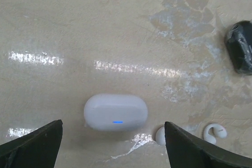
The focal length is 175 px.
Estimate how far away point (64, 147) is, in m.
0.19
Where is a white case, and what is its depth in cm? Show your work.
Location: (115, 112)
Edges: (83, 112), (147, 112)
Size in pixels = 147 - 83 = 64 px
Real size ≈ 6.8 cm
Distance from the camera = focal length * real size / size in pixels = 175 * 6.8 / 64 = 18.6 cm
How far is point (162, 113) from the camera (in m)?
0.21
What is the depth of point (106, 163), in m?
0.20
